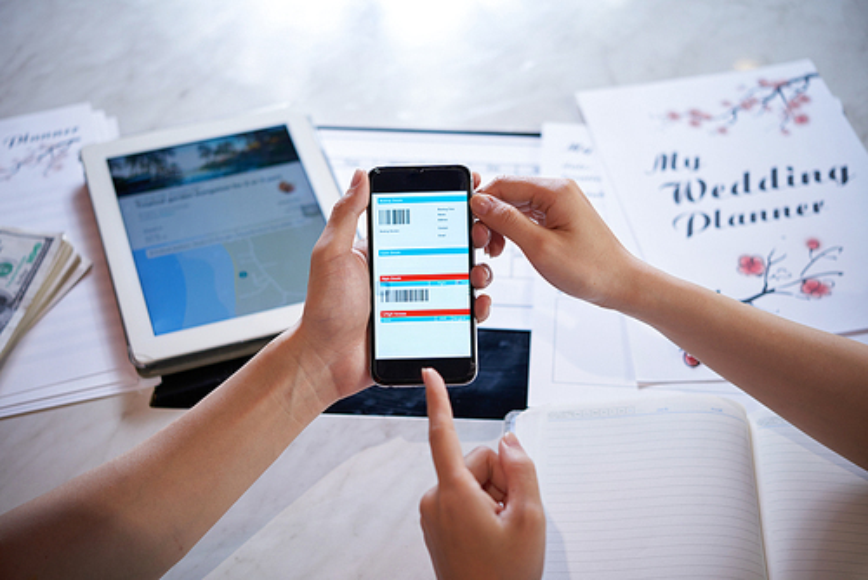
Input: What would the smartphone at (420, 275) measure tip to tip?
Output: 14.6cm
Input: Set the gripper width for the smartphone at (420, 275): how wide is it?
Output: 6.7cm
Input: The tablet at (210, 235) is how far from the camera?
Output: 47.7cm
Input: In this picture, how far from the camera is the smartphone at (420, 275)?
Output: 42.4cm
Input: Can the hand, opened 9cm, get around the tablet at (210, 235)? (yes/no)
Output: no
